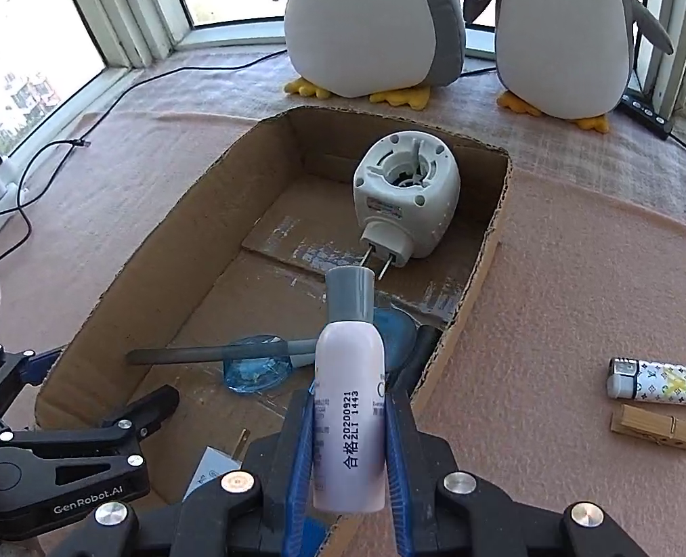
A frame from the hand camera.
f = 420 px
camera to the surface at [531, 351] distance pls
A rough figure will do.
The surface at [531, 351] sits about 21 centimeters away.
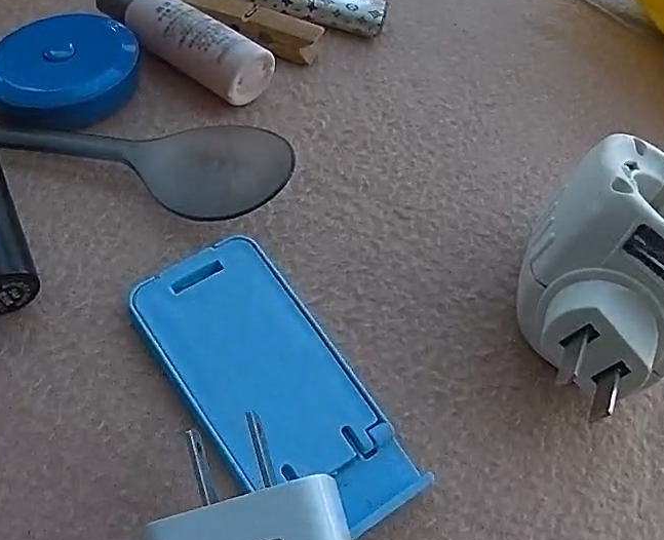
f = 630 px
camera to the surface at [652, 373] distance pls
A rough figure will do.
The surface at [652, 373] sits about 15 centimeters away.
